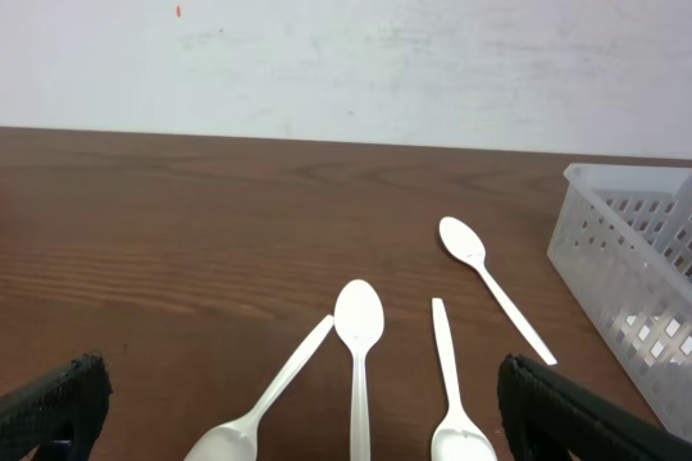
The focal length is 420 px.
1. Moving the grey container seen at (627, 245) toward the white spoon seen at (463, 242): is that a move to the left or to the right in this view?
left
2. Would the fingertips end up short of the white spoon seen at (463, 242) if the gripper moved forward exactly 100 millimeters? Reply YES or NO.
YES
